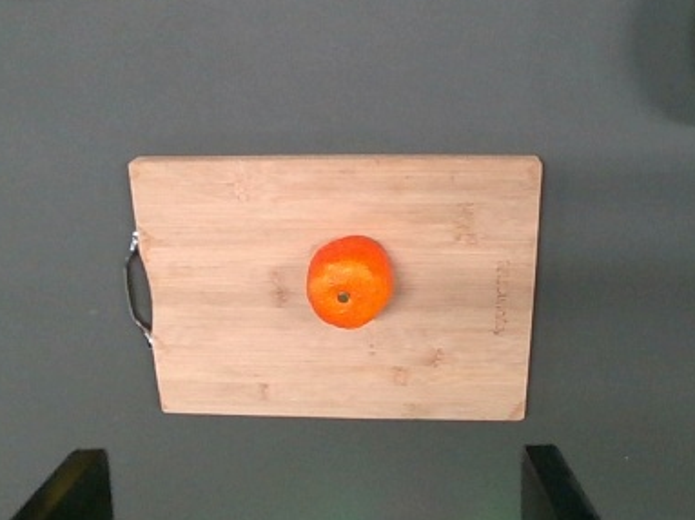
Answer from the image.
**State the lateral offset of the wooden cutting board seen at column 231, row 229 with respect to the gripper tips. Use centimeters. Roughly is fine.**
Left: 10 centimetres

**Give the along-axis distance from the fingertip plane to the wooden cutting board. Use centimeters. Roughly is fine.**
42 centimetres

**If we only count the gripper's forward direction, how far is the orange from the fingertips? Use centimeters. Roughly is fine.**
37 centimetres

